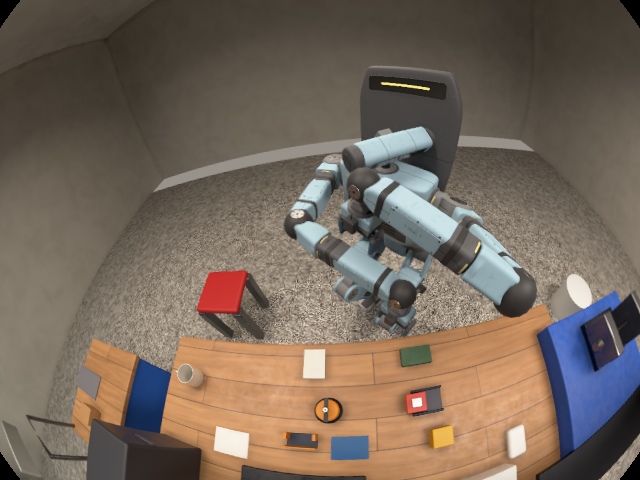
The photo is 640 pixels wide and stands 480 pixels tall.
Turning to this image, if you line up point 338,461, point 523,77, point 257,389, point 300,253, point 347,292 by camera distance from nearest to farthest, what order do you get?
point 338,461, point 257,389, point 347,292, point 300,253, point 523,77

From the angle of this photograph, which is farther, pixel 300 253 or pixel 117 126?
pixel 117 126

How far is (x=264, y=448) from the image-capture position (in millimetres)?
628

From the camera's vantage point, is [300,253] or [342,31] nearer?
[300,253]

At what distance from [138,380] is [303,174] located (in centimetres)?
332.0

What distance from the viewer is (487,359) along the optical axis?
2.355ft

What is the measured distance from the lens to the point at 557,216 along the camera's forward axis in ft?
6.666

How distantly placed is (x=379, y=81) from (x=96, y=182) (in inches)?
194.42

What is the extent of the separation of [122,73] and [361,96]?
5.750 metres

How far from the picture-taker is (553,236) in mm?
1847

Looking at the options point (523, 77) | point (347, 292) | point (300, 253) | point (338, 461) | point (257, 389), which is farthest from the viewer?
point (523, 77)

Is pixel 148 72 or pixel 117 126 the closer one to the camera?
pixel 148 72

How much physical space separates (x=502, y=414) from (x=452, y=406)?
0.248m

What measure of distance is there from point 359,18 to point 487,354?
4.560 m

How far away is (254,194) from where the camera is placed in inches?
131.70

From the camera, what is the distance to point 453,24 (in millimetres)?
2329

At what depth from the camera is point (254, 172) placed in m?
3.890

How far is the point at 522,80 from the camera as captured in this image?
2.714 metres

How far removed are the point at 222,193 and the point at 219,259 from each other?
1.547 meters

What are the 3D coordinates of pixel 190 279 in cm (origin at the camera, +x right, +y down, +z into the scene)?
(-148.6, 45.3, 234.4)

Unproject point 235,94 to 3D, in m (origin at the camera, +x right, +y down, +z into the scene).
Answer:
(-1.599, -2.753, 3.577)

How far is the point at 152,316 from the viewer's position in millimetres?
2033

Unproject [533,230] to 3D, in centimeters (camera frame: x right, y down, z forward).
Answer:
(262.7, -11.7, 198.7)
